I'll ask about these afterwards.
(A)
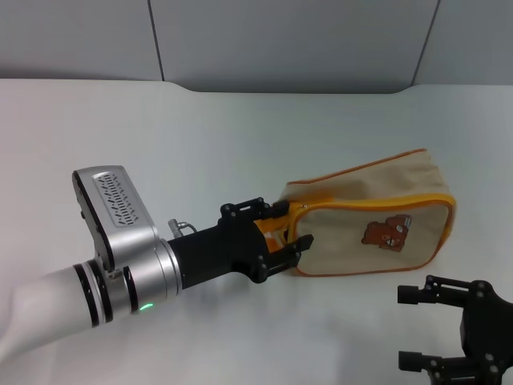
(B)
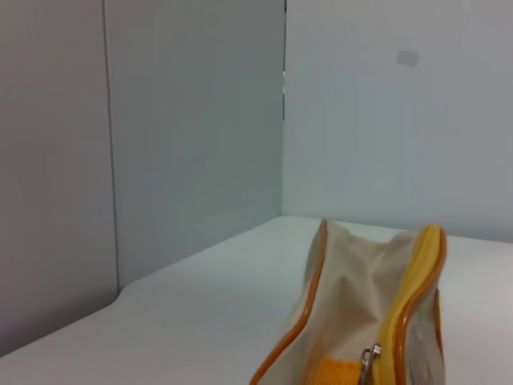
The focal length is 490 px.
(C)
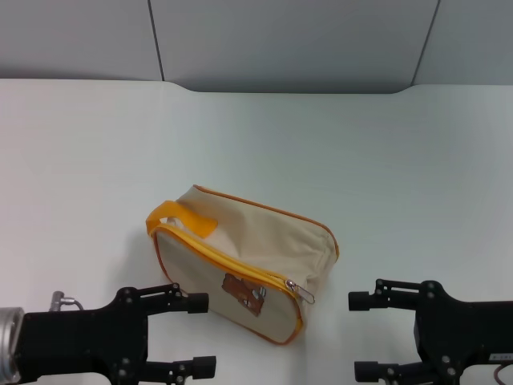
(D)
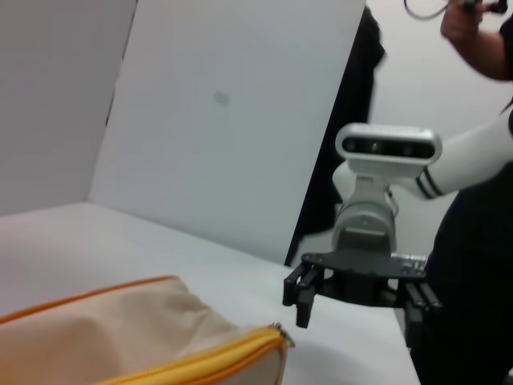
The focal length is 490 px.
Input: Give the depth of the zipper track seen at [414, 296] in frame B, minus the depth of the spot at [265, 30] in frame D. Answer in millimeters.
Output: -685
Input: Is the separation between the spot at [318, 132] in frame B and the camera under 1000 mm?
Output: Yes
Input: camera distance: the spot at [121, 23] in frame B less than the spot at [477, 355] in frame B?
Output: No
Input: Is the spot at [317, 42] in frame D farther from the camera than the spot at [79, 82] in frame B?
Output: Yes
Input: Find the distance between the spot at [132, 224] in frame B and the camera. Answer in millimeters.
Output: 536
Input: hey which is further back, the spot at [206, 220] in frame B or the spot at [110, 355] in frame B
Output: spot at [206, 220] in frame B
